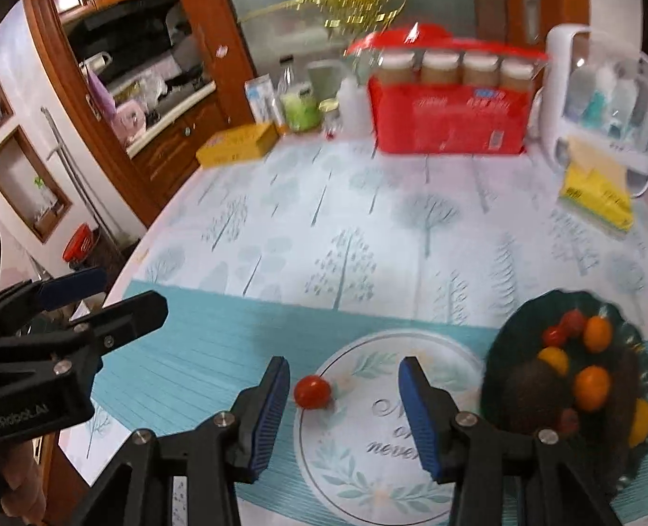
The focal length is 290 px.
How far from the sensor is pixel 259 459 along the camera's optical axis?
6.9 centimetres

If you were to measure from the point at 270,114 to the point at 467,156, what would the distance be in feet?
1.442

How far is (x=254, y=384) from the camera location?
283mm

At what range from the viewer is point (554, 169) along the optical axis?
38.7 centimetres

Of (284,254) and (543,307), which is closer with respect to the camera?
(543,307)

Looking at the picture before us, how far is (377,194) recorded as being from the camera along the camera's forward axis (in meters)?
0.428

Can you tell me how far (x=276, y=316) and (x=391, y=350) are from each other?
0.137 m

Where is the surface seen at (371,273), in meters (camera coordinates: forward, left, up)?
(0.339, -0.056, -0.012)

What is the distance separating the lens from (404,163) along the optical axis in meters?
0.466

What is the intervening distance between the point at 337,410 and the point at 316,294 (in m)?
0.137

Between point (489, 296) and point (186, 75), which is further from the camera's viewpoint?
point (186, 75)

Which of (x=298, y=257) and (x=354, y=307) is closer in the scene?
(x=354, y=307)

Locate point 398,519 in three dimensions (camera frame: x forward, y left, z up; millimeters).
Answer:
(168, -60, -218)

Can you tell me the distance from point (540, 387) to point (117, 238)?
5.681ft

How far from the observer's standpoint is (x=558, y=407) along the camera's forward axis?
0.155 m

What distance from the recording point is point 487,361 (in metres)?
0.216

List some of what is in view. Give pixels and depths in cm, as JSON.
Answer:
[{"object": "round printed emblem", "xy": [380, 440], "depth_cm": 22.1}, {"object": "tomato", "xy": [312, 391], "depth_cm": 24.2}, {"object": "counter", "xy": [390, 227], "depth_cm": 37.8}]

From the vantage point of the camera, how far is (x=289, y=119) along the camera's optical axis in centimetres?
58.7
